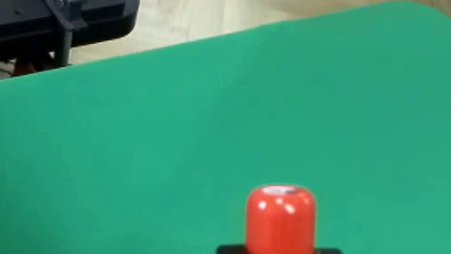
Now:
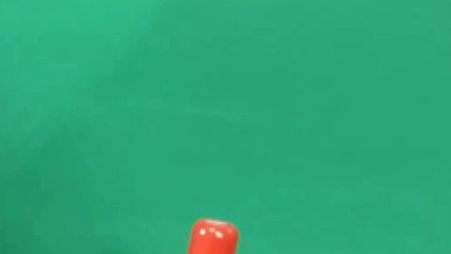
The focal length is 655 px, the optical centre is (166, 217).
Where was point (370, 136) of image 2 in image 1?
[412, 245]
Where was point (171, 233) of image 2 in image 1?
out of view
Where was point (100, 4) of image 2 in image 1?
[162, 101]
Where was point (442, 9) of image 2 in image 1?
out of view
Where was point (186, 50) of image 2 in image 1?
[241, 151]
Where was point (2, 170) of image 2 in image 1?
out of view
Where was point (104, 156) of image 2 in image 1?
out of view
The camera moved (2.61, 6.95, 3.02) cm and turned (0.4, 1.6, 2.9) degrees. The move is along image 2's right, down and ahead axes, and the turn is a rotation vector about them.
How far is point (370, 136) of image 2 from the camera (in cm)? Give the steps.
Same point in image 1: (412, 245)
Lens distortion: small
Without the rotation = (412, 245) rotated by (-0.4, -1.6, -2.9) degrees = (393, 237)
Parallax in y = 237 − 136 = 101 px
Pixels from centre = 237 − 217 = 20 px
Depth = (focal length × move down − pixels from centre × move ahead) ÷ parallax = (655 × 6.95 − 20 × 3.02) ÷ 101 = (4552.25 − 60.4) ÷ 101 = 4491.85 ÷ 101 = 44.5 cm
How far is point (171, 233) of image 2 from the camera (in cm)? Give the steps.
Same point in image 1: out of view, so can't triangulate
Depth ≈ 36.4 cm
